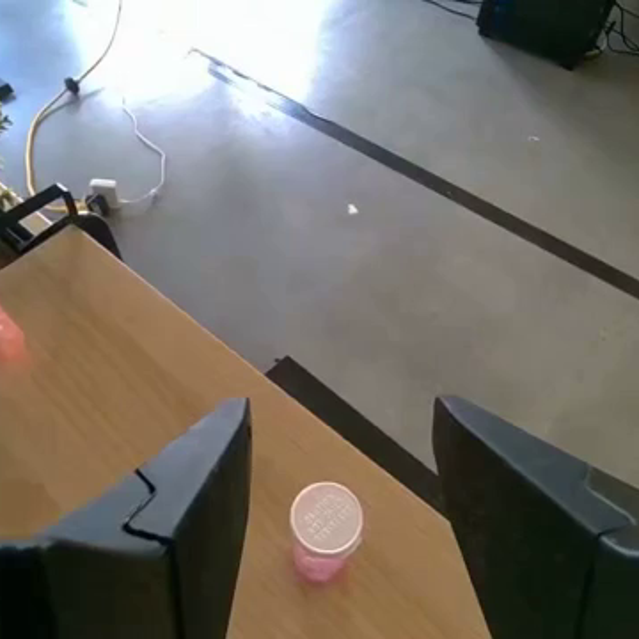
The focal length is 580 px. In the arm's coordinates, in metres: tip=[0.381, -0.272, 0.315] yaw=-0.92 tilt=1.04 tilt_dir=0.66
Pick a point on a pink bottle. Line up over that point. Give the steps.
Pink bottle: pixel (327, 517)
Spot straight below the gripper: (323, 616)
Gap right in the image ≈ 0.000 m
Gap up in the image ≈ 0.020 m
Image right, in the arm's axes = (cos(yaw), sin(yaw)) = (cos(-0.92), sin(-0.92)) = (0.606, -0.796)
Image up, in the arm's axes = (-sin(yaw), cos(yaw)) = (0.796, 0.606)
Move = gap right * image right + gap up * image up = 0.000 * (0.606, -0.796) + 0.020 * (0.796, 0.606) = (0.016, 0.012) m
Target = tip + move = (0.381, -0.272) + (0.016, 0.012) = (0.397, -0.260) m
Length of the move = sqrt(0.016^2 + 0.012^2) = 0.02000 m
Lined up before moving (within 0.02 m)? 0.02000 >= 0.02, so no
